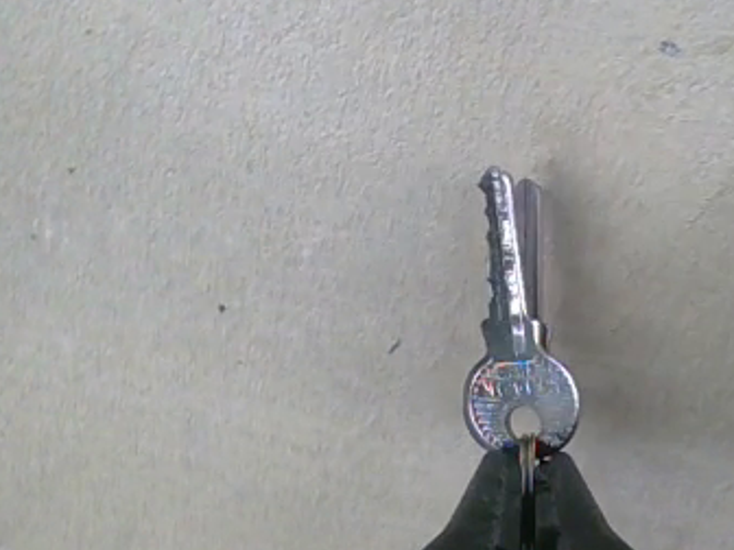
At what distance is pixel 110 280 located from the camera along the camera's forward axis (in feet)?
0.598

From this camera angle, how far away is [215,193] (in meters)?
0.172

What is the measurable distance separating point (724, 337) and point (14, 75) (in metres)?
0.127

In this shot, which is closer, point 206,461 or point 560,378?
point 560,378

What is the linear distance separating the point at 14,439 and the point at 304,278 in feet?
0.236

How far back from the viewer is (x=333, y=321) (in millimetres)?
174

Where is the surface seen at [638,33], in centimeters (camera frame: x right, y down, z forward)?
(4.2, -3.7, 14.5)

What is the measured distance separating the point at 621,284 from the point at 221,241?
2.75 inches

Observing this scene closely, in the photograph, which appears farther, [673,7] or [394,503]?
[394,503]

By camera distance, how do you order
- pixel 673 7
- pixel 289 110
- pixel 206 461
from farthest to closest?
pixel 206 461
pixel 289 110
pixel 673 7

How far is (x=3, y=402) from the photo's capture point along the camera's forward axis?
19.7cm

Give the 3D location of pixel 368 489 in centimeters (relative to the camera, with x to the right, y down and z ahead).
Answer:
(0.0, 4.2, 18.3)

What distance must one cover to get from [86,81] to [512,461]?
0.096 meters

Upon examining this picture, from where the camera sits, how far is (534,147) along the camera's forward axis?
0.154 m

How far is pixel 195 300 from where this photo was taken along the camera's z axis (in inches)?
7.06

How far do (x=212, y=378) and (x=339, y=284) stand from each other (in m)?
0.032

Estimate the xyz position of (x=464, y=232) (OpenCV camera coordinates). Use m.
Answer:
(0.017, -0.007, 0.162)

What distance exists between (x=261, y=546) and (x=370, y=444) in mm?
35

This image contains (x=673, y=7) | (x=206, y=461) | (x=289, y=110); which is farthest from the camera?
(x=206, y=461)

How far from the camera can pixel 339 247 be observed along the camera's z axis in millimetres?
169

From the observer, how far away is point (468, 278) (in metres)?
0.164

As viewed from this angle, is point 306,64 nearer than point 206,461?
Yes

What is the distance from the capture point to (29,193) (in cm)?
18.1
